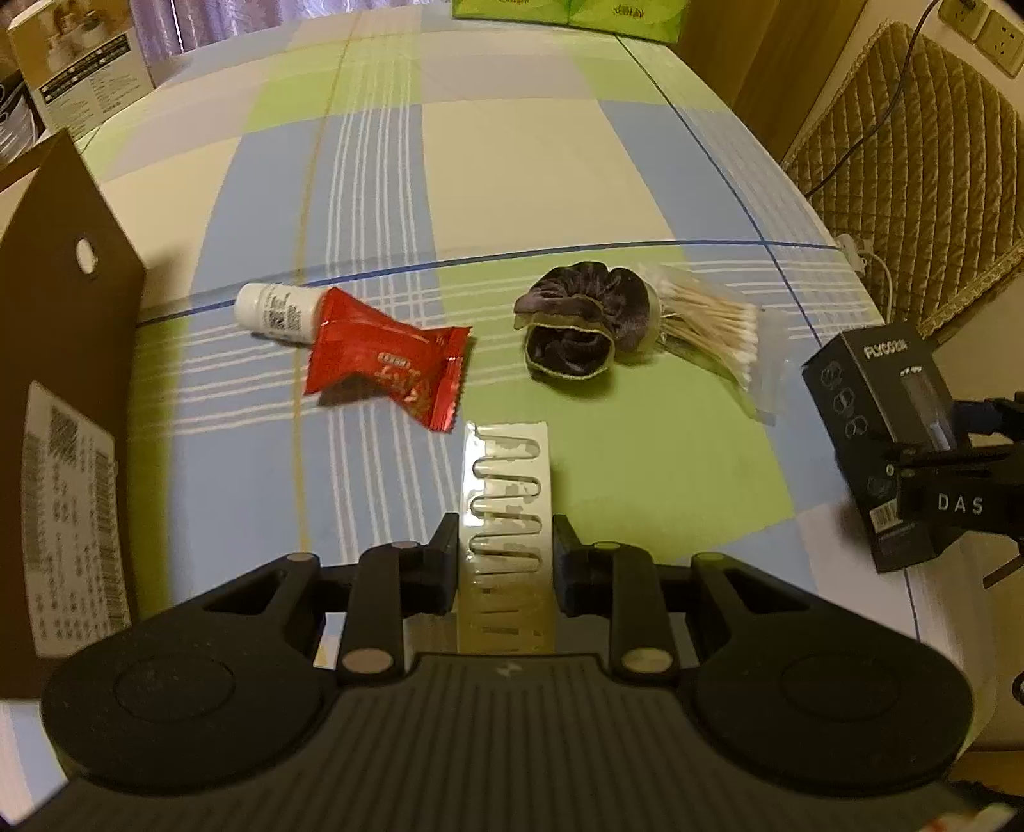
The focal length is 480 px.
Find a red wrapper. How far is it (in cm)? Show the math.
Location: (417, 365)
Opposite edges: (316, 339), (461, 381)
Span in the image = sqrt((461 - 316)**2 + (381 - 339)**2) = 151 px
Physical span ~ 6.5 cm
Distance = focal length * physical span / span in the image = 480 * 6.5 / 151 = 20.7 cm
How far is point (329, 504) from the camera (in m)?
0.182
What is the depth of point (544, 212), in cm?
26.5
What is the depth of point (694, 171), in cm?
31.1
